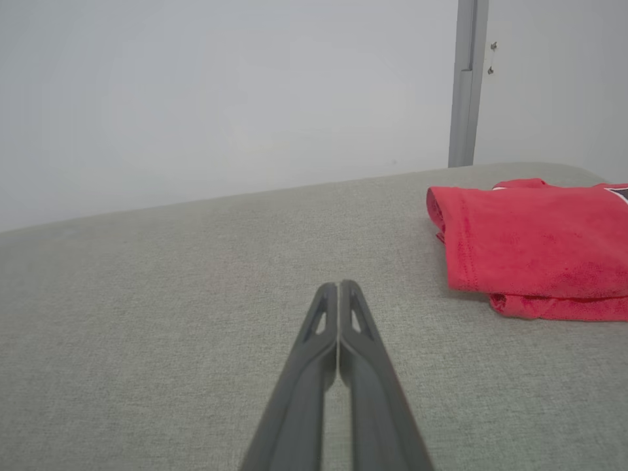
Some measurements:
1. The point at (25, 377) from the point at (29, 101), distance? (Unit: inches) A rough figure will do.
21
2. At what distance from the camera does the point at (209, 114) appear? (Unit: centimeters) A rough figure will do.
58
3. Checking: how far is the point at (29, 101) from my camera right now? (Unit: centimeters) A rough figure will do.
57
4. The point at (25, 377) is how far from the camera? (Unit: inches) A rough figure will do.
10
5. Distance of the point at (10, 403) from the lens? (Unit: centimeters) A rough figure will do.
23
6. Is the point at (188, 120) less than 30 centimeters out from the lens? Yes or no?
no
